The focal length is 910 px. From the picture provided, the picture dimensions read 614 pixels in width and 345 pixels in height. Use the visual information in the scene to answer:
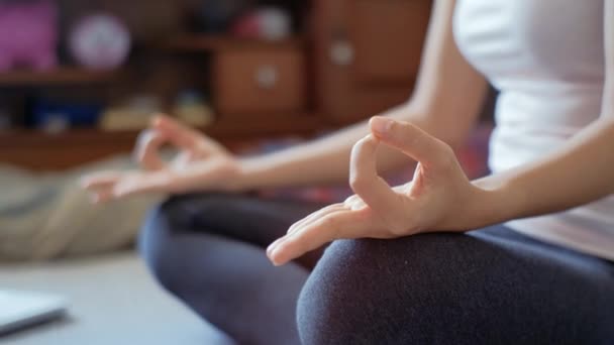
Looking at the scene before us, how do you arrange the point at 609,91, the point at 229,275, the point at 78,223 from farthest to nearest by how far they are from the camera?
the point at 78,223 → the point at 229,275 → the point at 609,91

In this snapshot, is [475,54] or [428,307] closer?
[428,307]

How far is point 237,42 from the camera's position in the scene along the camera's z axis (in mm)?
2168

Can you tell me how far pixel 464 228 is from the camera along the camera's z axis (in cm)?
66

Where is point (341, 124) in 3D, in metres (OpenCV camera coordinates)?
(0.09, -0.12, 2.24)

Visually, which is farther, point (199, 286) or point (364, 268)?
point (199, 286)

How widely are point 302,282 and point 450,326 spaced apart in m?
0.22

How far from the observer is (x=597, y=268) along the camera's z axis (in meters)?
0.72

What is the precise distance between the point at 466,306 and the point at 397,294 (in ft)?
0.16

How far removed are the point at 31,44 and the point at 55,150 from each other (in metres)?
0.25

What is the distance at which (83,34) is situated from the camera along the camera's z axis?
213cm

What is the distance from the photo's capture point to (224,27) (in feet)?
7.48

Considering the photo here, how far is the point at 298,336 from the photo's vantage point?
2.49ft

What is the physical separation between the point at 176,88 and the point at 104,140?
1.01 feet

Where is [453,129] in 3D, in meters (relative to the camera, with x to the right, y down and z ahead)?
(0.17, -0.05, 1.09)

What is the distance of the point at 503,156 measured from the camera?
90cm

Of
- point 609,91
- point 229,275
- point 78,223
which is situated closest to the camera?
point 609,91

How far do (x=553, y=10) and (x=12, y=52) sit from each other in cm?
158

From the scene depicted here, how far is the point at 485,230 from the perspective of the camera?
82 centimetres

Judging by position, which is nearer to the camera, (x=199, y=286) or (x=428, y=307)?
(x=428, y=307)

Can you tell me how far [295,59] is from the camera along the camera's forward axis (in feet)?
7.34

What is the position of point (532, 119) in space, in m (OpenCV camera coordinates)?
(0.21, -0.05, 0.84)

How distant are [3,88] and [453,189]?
1817mm
